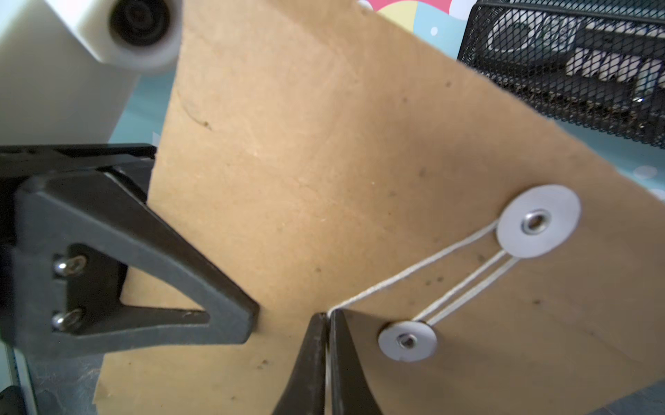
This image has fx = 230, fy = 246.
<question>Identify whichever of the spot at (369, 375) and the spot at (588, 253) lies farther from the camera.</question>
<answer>the spot at (369, 375)</answer>
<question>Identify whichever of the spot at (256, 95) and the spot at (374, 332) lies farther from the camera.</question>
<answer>the spot at (374, 332)</answer>
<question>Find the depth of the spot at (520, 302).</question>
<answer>8.3 cm</answer>
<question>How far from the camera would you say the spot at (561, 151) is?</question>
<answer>6.3 cm</answer>
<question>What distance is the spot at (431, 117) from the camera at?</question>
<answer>6.4 cm</answer>
